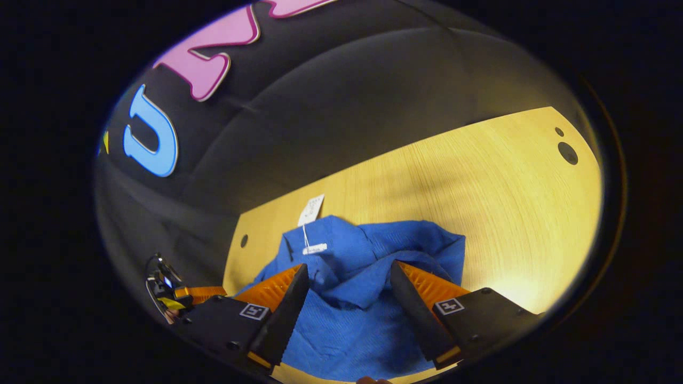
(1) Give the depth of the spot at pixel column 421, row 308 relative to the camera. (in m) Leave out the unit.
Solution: 0.068
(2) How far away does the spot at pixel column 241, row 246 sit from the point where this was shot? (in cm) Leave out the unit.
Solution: 49.8
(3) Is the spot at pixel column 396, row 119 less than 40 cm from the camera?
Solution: Yes
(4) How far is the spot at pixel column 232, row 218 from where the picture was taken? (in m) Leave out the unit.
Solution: 0.650
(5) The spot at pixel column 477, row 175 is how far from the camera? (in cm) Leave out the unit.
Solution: 19.3
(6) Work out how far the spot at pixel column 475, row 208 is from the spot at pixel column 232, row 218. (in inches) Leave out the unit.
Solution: 32.9
